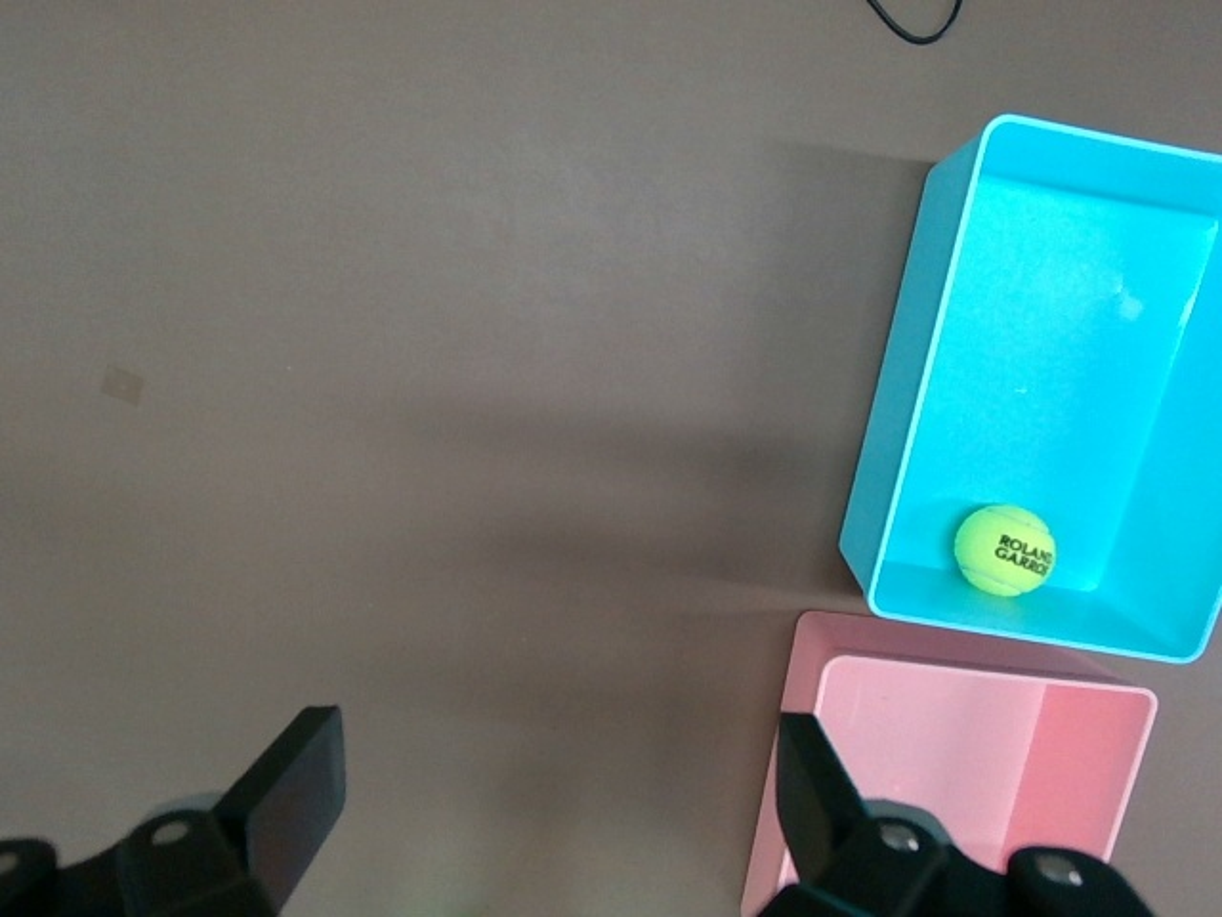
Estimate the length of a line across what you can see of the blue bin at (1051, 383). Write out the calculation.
True span ≈ 32.7 cm
Opposite edges: (1019, 637), (1103, 134)
Apparent span = √((1103 − 1019)² + (637 − 134)²) = 510 px
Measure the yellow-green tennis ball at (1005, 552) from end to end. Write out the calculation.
True span ≈ 6.7 cm
Opposite edges: (1005, 505), (1005, 595)
Apparent span = 595 − 505 = 90 px
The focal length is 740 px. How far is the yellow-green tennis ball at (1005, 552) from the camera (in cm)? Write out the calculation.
Distance = focal length × true span ÷ apparent span = 740 × 6.7 ÷ 90 = 55.1 cm
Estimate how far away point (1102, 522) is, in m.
0.591
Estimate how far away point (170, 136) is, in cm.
52.3
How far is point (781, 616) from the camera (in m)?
0.605
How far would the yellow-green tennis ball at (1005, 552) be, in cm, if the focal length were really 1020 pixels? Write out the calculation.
Distance = focal length × true span ÷ apparent span = 1020 × 6.7 ÷ 90 = 75.9 cm
